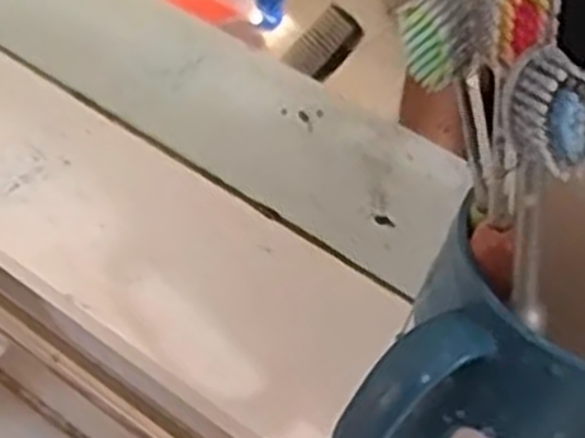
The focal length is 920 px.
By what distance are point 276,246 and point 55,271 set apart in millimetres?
93

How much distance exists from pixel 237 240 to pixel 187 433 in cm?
8.8

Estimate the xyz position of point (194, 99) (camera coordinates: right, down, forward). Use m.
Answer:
(-0.047, -0.057, 0.444)

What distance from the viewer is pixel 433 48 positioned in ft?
0.72

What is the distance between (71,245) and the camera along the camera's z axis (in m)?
0.37

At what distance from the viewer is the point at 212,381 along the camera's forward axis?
0.34m

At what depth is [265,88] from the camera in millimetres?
420

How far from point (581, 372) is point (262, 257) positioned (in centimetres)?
16.9

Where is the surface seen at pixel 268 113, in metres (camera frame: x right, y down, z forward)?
(-0.011, -0.046, 0.415)

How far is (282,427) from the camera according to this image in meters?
0.33

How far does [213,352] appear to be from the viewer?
1.142 ft

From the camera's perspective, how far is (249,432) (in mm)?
330

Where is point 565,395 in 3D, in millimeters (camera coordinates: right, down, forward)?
(70, 46, 247)

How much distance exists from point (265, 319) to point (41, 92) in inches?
6.55

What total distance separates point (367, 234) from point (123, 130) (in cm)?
13.0

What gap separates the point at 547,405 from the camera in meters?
0.25

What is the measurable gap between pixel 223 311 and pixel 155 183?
76 millimetres

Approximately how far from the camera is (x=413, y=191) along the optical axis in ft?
1.18
